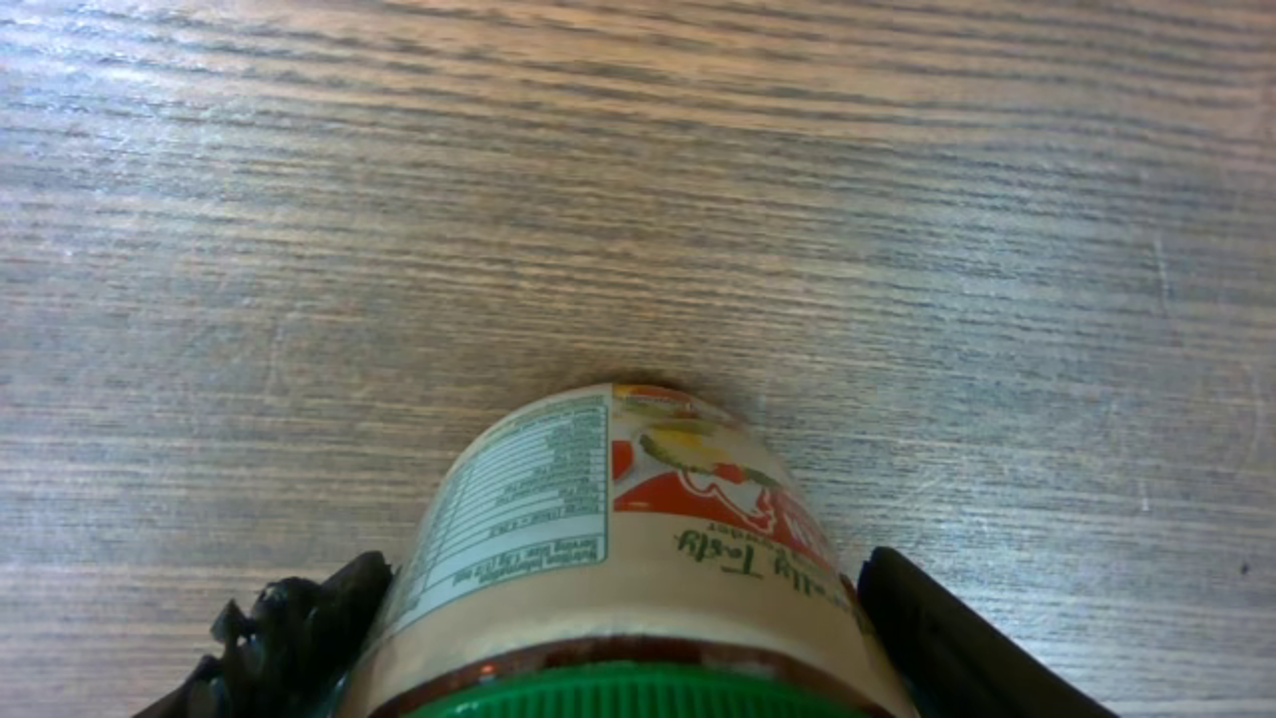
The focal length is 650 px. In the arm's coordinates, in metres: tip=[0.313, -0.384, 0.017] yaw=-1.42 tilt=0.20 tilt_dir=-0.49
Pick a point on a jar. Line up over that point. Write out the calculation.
Jar: at (623, 587)
Spot straight below the gripper: (617, 500)
Error right in the picture ≈ -0.004 m
Error up in the picture ≈ 0.020 m, ignoring height (the point only appears below the landing spot because of the viewpoint)
Picture right, in the arm's axes = (cos(yaw), sin(yaw)) = (cos(-1.42), sin(-1.42)) = (0.150, -0.989)
Picture up, in the arm's axes = (-sin(yaw), cos(yaw)) = (0.989, 0.150)
Move = error right * picture right + error up * picture up = -0.004 * (0.150, -0.989) + 0.020 * (0.989, 0.150) = (0.019, 0.007) m
Target = tip + move = (0.313, -0.384) + (0.019, 0.007) = (0.332, -0.377) m
Distance to move = sqrt(0.019^2 + 0.007^2) = 0.02025 m
Lined up before the move (within 0.02 m)? 0.02025 >= 0.02, so no
